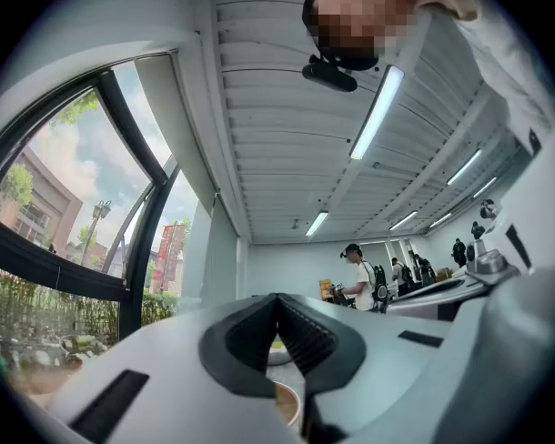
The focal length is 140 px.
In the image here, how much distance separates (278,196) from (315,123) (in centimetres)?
149.0

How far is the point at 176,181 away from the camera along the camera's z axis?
1.01 metres

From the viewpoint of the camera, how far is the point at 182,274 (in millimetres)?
1034

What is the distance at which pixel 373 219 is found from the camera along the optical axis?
3796 millimetres

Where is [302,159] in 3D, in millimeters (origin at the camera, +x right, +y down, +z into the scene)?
(384, -956, 1986)

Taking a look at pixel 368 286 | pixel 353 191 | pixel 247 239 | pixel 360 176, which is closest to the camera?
pixel 368 286

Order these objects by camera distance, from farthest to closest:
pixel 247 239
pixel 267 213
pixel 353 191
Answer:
1. pixel 247 239
2. pixel 267 213
3. pixel 353 191

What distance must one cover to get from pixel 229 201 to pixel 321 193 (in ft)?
5.88

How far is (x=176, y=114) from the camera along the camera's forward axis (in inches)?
32.11

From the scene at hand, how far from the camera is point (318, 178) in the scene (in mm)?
2358

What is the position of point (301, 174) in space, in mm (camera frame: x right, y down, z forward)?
(409, -811, 2244)

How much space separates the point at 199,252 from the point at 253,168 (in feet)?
4.79

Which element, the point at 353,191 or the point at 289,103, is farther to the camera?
the point at 353,191

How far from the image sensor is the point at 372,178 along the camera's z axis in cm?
237.6

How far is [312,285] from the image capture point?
3.94 m

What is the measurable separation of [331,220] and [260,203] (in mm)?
2150

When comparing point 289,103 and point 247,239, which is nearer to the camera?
point 289,103

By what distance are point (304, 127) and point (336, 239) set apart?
4.01m

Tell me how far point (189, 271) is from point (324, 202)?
280.4cm

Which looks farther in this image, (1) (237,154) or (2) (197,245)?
(1) (237,154)

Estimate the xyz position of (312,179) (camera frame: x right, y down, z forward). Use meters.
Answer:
(0.628, -0.760, 2.370)

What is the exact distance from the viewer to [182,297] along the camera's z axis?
0.98m

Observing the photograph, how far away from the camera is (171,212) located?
94.9cm
